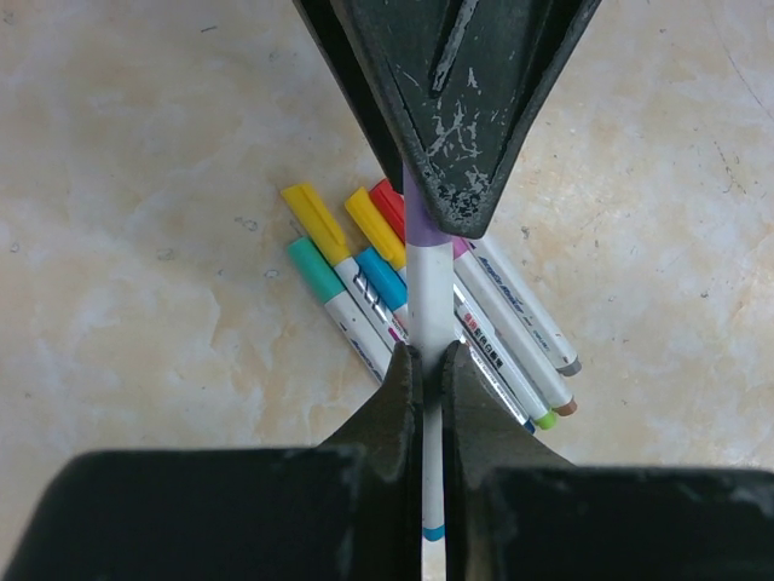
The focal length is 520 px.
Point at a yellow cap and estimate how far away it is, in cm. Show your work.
Position in the image: (305, 202)
Endpoints: (293, 185), (344, 259)
Size in pixels = √((344 − 293)² + (259 − 185)²) = 90 px
Real size ≈ 4.0 cm
Depth = focal length × real size / size in pixels = 520 × 4.0 / 90 = 23.1 cm
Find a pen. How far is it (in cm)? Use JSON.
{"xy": [323, 281], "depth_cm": 23.3}
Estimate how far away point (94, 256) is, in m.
0.229
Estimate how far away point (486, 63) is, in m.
0.114
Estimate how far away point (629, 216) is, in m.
0.265
